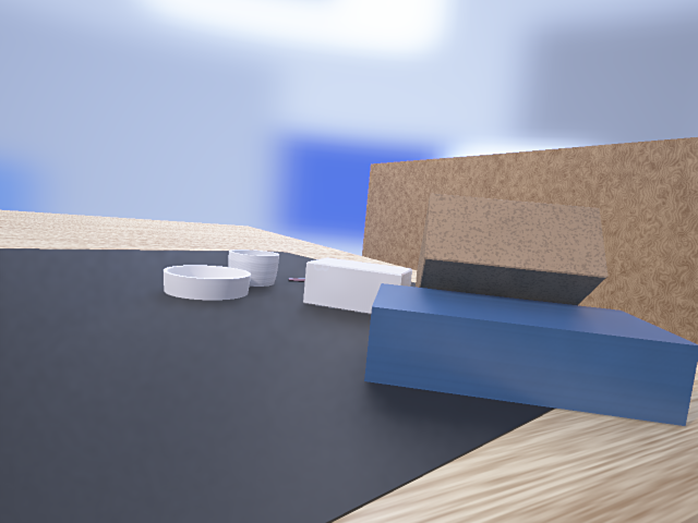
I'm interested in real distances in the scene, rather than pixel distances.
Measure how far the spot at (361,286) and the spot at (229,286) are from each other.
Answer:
3.1 inches
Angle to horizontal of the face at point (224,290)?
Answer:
85 deg
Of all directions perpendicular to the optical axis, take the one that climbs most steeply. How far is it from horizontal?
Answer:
83 deg
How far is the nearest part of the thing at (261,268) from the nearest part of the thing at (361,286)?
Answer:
1.6 inches
